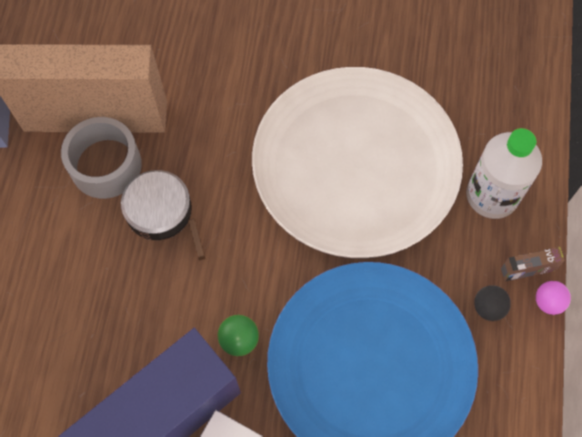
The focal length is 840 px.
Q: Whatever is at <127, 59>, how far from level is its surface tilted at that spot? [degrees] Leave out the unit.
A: 0
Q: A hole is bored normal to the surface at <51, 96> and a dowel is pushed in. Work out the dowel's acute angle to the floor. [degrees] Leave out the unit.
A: 0
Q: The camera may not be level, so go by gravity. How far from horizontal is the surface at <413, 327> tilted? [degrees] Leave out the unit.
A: 0
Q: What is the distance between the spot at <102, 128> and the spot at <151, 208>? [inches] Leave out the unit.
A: 5
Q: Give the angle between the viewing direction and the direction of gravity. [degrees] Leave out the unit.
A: 22
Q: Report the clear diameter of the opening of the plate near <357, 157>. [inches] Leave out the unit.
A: 10
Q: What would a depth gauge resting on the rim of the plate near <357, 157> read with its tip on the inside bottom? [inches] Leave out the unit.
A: 1
